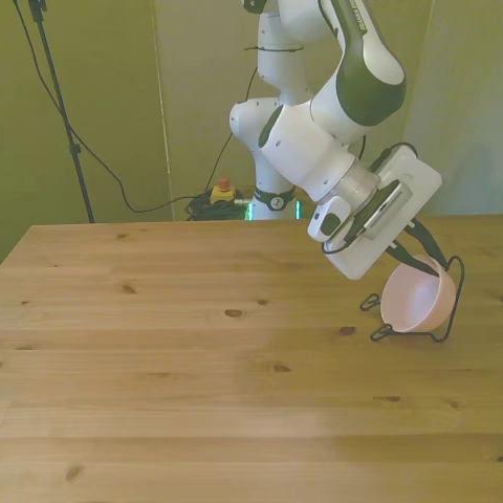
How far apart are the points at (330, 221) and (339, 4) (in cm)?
30.9
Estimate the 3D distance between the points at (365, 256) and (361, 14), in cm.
34.5
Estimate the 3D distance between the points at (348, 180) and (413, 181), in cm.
10.3
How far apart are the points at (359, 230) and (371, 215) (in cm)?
2.7
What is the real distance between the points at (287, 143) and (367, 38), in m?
0.175
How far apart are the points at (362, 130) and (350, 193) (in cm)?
9.4
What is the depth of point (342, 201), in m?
0.581
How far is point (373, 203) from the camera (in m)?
0.589
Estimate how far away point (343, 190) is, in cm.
57.6
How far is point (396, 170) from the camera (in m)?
0.594
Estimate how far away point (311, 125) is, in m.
0.582
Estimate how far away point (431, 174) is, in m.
0.593
